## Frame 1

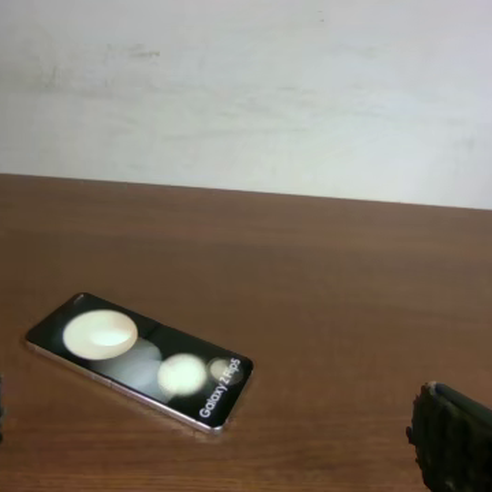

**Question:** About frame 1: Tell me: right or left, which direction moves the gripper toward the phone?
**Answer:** Left.

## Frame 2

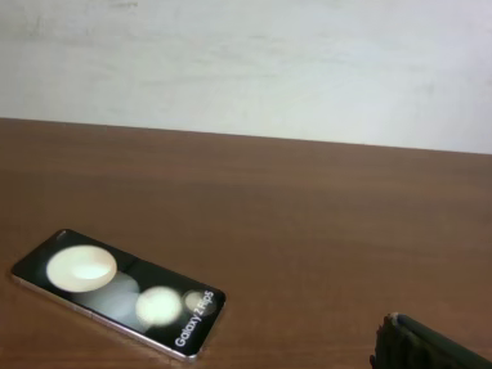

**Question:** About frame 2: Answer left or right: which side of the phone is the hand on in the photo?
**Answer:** Right.

